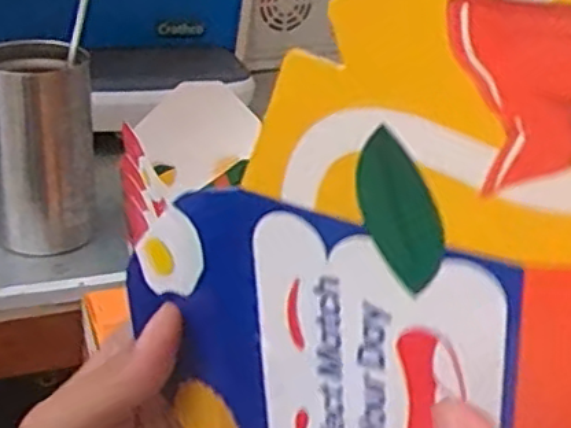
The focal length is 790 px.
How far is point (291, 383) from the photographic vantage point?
0.639 feet

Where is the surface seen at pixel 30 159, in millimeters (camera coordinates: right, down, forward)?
(-205, -44, 632)

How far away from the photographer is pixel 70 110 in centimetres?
60.9

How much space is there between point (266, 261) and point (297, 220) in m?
0.02

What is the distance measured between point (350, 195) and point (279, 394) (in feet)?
0.20

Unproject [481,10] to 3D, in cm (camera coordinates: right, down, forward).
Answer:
(3.4, -3.5, 13.7)

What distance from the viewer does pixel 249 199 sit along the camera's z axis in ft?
0.59

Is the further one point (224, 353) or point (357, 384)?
point (224, 353)

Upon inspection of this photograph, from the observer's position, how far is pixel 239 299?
0.20 meters

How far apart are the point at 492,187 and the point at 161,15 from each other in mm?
849

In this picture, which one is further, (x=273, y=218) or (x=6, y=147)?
(x=6, y=147)

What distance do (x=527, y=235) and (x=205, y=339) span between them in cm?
9.5

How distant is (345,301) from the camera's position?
17.7 centimetres

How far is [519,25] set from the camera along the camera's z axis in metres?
0.14

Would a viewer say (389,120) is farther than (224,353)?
No

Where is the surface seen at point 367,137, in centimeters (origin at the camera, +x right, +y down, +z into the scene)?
(1.6, -1.5, 15.8)

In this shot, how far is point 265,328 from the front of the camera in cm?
19.3

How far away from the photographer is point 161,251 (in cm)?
20.8

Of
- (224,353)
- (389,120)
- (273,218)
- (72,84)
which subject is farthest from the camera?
(72,84)

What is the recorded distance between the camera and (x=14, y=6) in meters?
0.90

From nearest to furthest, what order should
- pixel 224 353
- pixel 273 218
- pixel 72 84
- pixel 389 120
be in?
pixel 389 120
pixel 273 218
pixel 224 353
pixel 72 84

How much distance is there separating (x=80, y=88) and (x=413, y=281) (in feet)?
1.59

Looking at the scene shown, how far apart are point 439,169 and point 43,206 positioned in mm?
546
